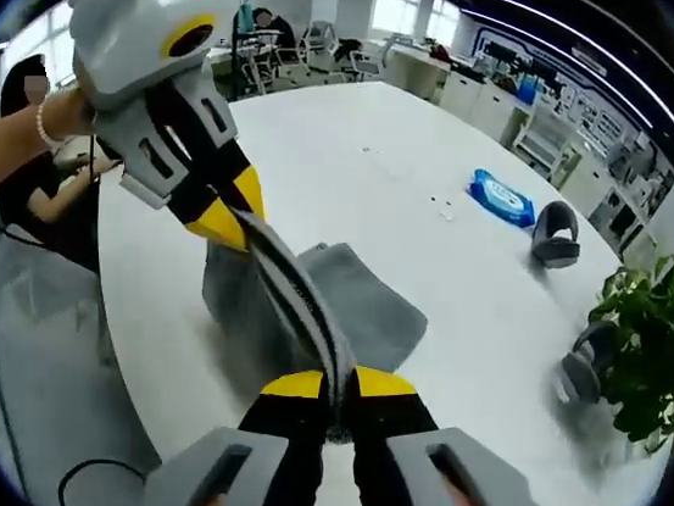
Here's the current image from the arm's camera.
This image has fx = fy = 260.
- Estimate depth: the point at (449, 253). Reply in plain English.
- Along the camera's viewing axis, the point at (449, 253) is 39.7 cm out.
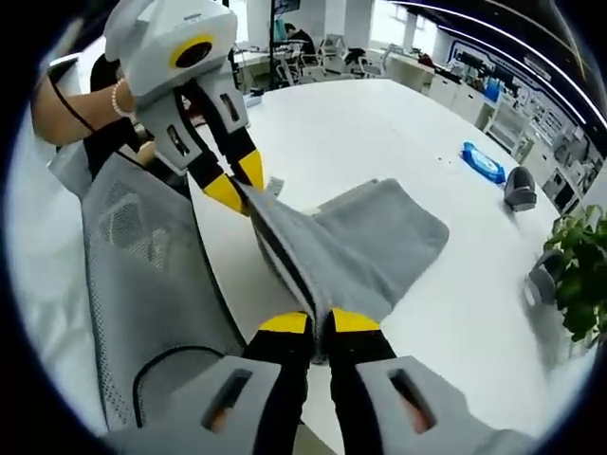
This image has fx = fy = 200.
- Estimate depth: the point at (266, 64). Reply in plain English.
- Along the camera's viewing axis, the point at (266, 64) is 182.8 cm out.
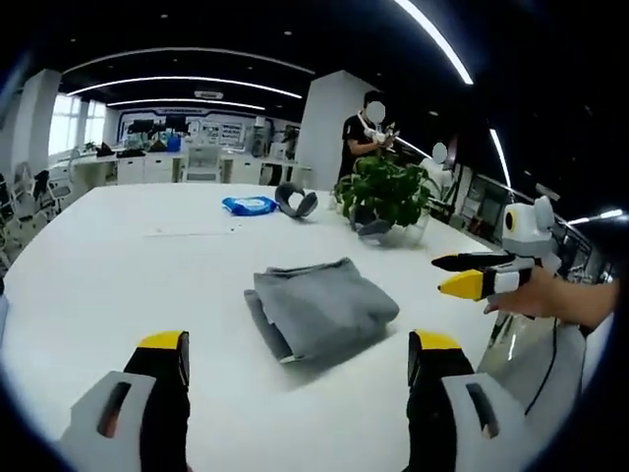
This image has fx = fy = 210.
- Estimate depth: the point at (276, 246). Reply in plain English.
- Along the camera's viewing axis, the point at (276, 246) is 50.2 cm out.
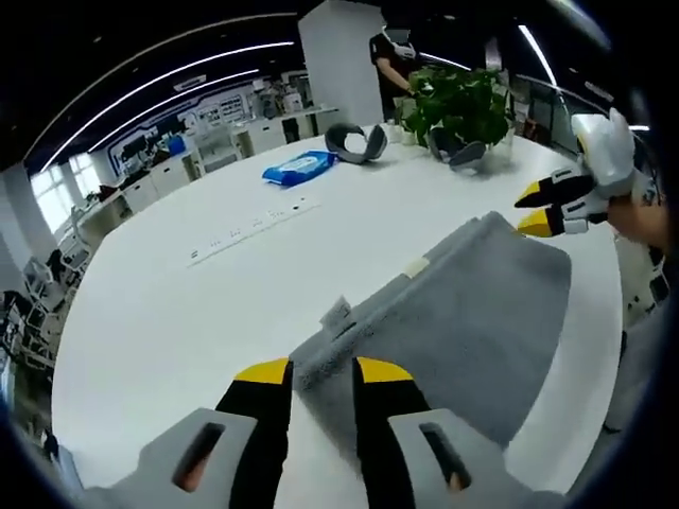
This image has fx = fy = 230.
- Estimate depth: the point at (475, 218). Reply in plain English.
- Along the camera's viewing axis, the point at (475, 218) is 30.8 cm out.
